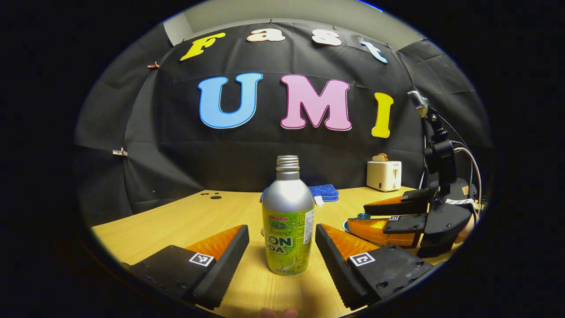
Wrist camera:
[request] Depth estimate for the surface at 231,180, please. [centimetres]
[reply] 62.2
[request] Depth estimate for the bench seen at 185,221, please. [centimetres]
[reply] 29.8
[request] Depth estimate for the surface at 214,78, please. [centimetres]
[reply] 55.1
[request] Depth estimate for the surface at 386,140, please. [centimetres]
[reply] 64.2
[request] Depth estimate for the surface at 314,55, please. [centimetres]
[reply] 57.1
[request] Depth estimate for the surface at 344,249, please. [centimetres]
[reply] 8.2
